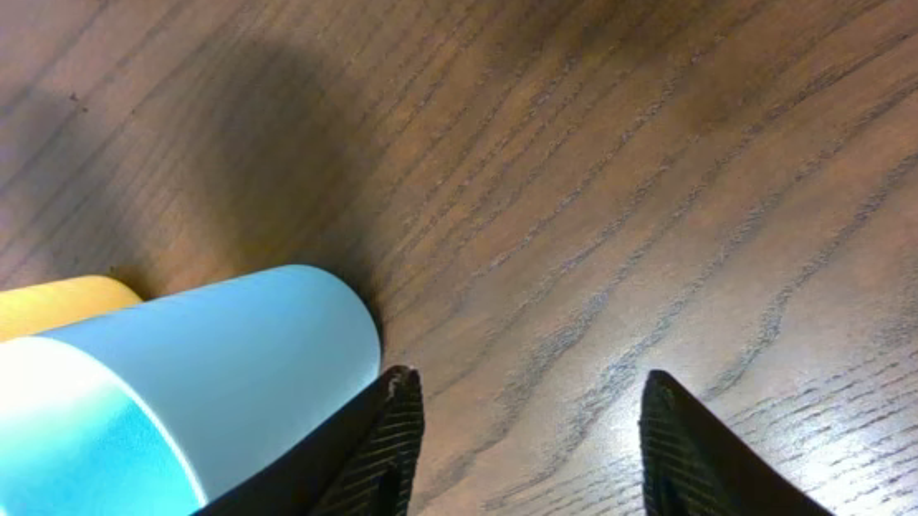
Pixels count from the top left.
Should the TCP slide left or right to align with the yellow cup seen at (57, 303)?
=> Left.
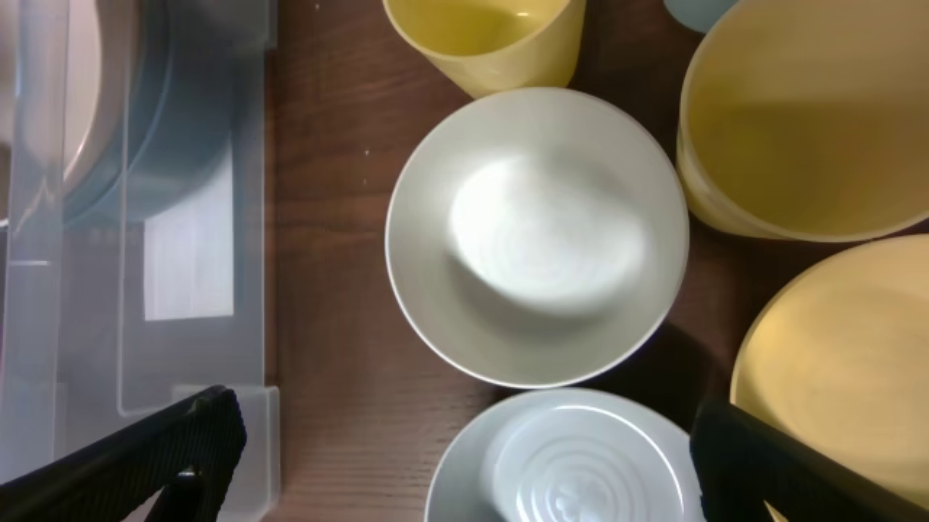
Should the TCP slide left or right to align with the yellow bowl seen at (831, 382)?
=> Right.
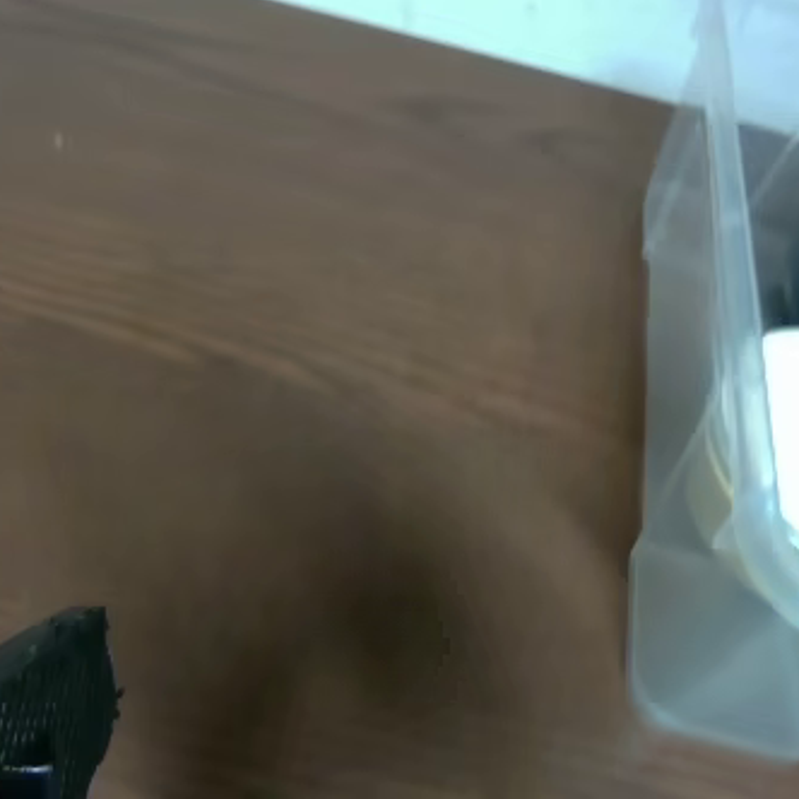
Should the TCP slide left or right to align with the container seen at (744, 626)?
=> Right.
